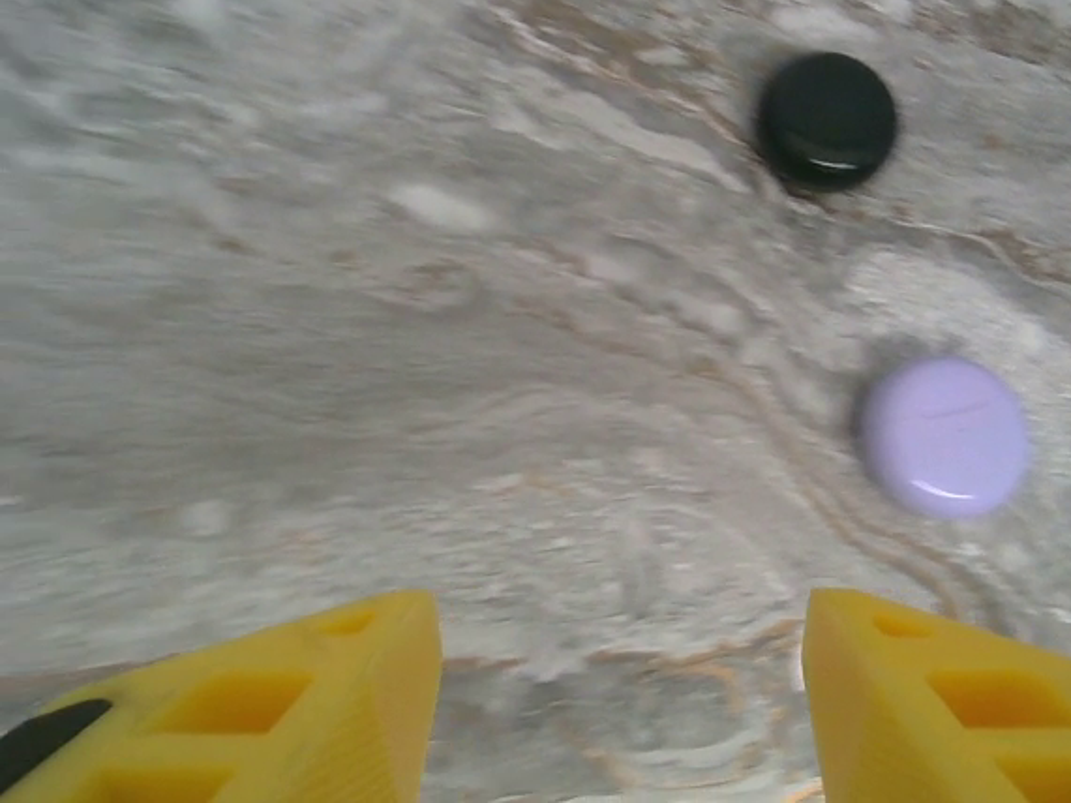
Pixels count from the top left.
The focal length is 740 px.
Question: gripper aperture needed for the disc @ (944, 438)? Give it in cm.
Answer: 4.7 cm

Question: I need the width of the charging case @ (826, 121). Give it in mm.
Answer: 46 mm

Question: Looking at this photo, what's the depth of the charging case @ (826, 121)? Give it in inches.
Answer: 9.3 in

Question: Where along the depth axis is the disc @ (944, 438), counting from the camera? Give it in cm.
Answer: 21.7 cm

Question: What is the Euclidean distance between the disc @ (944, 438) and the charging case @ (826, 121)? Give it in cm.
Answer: 10.6 cm

